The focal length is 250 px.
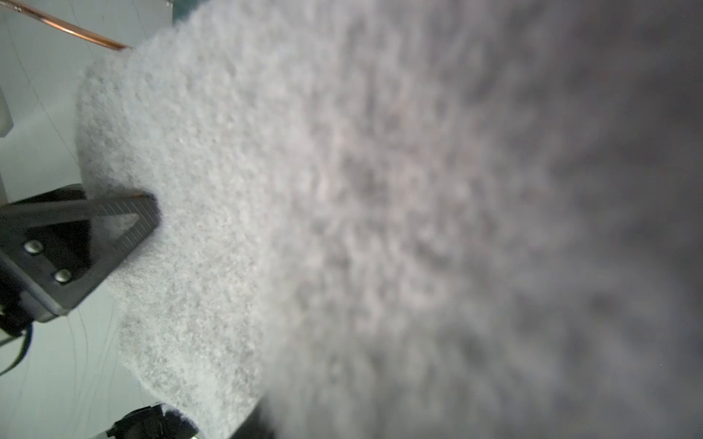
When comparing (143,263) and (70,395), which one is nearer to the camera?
(143,263)

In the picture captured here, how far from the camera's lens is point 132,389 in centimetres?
65.6

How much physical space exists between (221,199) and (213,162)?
0.50 inches

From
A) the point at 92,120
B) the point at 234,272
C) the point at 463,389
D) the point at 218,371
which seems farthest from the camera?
the point at 92,120

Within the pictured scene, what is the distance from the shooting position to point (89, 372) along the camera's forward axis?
58.1 cm

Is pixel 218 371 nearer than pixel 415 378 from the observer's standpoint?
No

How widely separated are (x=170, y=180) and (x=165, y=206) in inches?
0.72

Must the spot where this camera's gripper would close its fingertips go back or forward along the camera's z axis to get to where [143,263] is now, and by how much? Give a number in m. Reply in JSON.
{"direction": "forward", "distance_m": 0.059}

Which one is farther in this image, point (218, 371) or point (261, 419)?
point (218, 371)

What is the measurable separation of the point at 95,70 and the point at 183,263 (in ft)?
0.372

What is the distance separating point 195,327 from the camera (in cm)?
12.7

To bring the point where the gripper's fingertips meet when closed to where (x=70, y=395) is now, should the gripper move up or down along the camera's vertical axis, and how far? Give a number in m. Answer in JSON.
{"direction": "down", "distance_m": 0.330}

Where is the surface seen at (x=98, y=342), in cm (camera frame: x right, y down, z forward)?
(-59.9, 27.5, 57.9)

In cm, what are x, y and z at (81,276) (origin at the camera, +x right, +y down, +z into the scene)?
(-14.8, 3.0, 13.4)

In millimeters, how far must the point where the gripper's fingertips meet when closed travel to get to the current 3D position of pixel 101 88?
190

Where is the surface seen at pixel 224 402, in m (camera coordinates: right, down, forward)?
(-0.064, 0.086, 0.122)

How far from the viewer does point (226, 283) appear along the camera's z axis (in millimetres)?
106

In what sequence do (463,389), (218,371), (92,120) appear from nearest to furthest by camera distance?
(463,389), (218,371), (92,120)

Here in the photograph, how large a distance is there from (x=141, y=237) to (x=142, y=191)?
0.081ft

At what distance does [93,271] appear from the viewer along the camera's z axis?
5.35 inches

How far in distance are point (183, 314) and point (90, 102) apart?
12.7 centimetres

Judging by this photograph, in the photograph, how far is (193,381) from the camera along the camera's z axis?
0.137 metres

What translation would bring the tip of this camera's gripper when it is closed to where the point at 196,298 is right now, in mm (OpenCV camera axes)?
(-83, -13, 29)

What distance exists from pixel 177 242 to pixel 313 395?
10.9 centimetres

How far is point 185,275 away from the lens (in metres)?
0.128

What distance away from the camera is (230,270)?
102 mm

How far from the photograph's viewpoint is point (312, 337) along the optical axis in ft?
0.222
